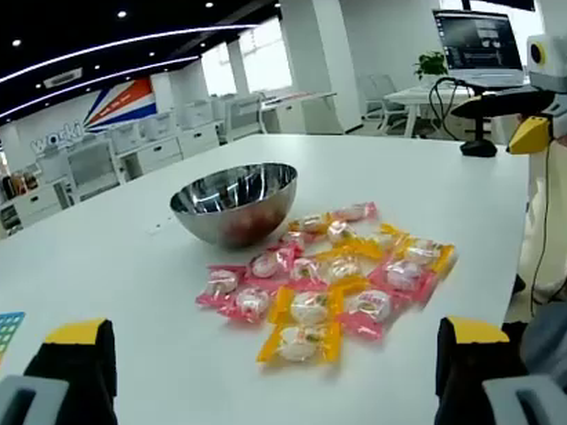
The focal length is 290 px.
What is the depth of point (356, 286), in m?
0.291
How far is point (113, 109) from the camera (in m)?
6.078
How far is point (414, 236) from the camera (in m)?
0.366
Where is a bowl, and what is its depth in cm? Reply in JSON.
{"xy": [215, 217], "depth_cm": 35.8}
